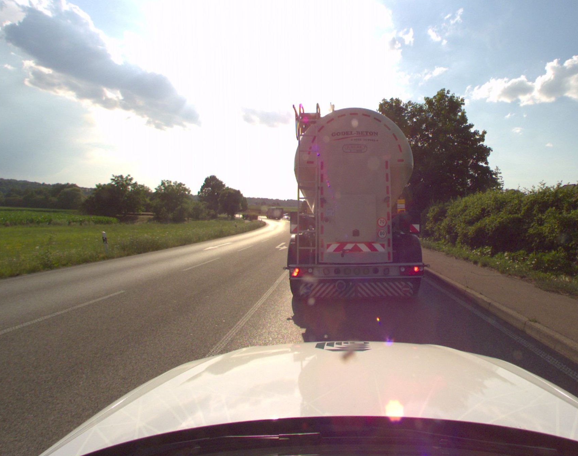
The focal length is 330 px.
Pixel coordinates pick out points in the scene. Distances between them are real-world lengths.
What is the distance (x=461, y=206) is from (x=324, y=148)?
10355mm

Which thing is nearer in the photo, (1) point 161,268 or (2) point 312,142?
(2) point 312,142

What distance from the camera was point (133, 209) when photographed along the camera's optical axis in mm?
75450

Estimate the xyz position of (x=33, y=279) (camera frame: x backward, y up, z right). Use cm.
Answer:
(-949, -128, -636)

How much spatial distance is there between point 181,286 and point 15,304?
2.74m

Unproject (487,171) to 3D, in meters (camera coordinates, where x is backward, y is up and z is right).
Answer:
(-23.25, 4.34, 15.36)

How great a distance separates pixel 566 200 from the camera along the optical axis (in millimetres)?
7704

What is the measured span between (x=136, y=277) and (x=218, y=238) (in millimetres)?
17878

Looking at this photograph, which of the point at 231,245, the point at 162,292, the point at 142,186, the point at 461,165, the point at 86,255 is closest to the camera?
the point at 162,292

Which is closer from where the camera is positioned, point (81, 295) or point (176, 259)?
point (81, 295)

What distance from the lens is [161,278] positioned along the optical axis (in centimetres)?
911

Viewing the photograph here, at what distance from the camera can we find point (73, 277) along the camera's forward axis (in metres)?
9.70

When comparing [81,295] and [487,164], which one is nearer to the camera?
[81,295]

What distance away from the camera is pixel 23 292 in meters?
7.74

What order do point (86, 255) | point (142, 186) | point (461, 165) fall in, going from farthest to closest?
point (142, 186) → point (461, 165) → point (86, 255)

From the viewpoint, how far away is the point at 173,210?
264 feet

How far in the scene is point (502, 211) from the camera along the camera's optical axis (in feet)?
31.7

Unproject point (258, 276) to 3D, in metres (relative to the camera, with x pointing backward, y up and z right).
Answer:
(-9.10, -1.28, -0.76)

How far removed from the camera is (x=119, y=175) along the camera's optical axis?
77.6m

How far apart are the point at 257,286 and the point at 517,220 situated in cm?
777

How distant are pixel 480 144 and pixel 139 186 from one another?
7371cm

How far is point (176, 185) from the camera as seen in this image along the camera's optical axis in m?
79.7

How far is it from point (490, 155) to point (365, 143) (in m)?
21.6
